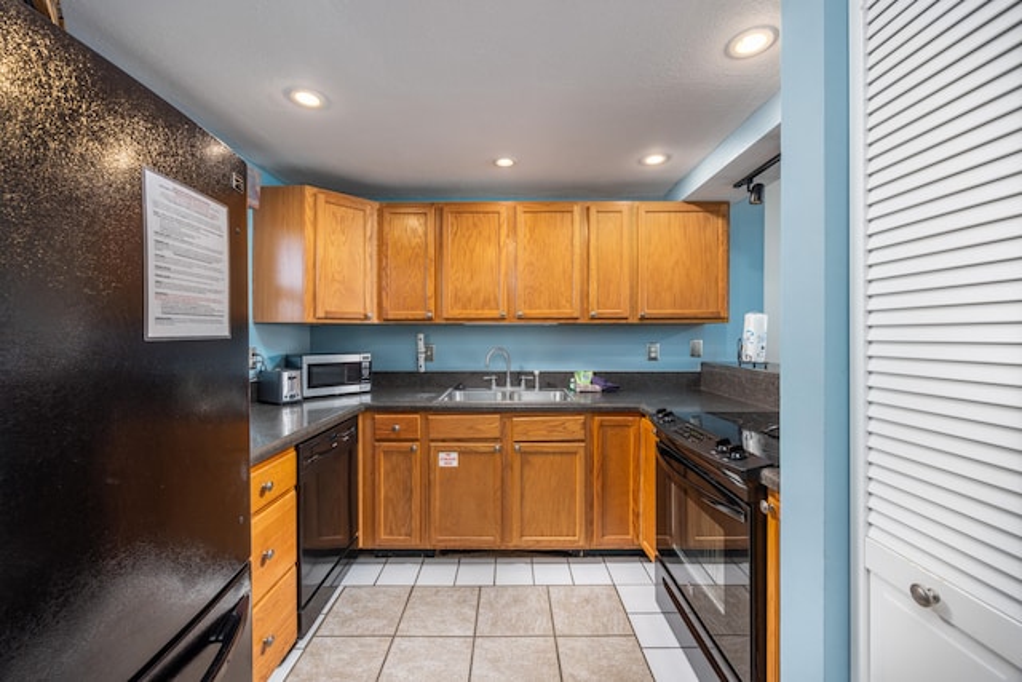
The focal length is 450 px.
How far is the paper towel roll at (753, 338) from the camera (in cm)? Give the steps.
Endpoints: (756, 312), (753, 363)
Real span ≈ 29.3 cm
Span in the image = √((756 − 753)² + (363 − 312)²) = 51 px
Depth = focal length × real span ÷ span in the image = 450 × 29.3 ÷ 51 = 258.5 cm
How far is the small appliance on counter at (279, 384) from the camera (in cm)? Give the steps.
Endpoints: (256, 385), (301, 385)
Real span ≈ 24.9 cm
Span in the image = 301 − 256 = 45 px
Depth = focal length × real span ÷ span in the image = 450 × 24.9 ÷ 45 = 249.0 cm
